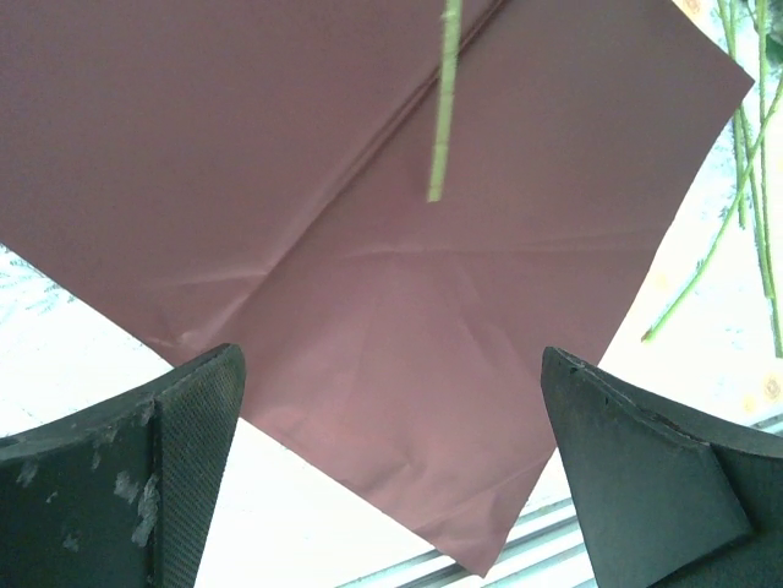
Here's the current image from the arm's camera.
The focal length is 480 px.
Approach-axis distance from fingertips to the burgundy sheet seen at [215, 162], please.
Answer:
7.2 in from the fingertips.
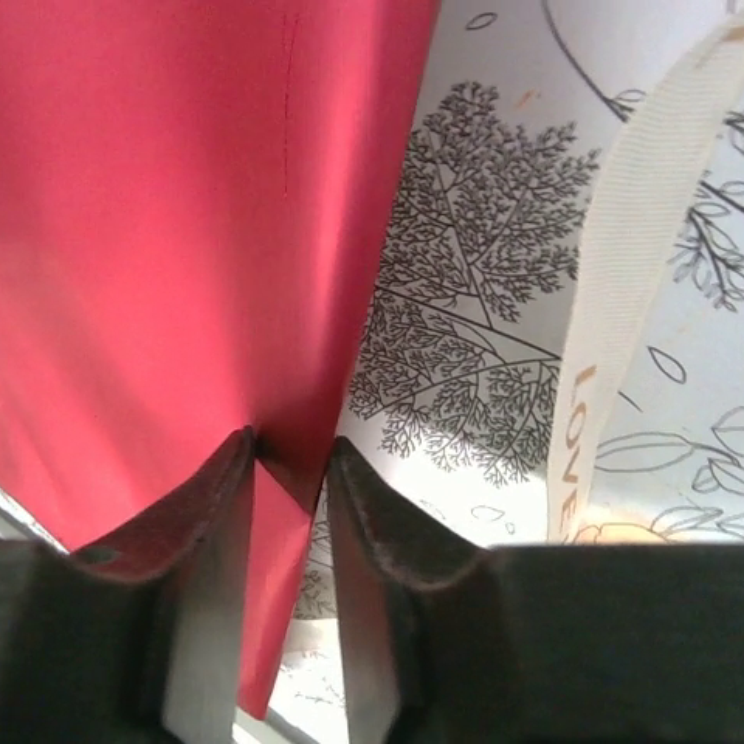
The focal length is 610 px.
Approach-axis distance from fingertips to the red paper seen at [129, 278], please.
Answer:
2.2 in from the fingertips.
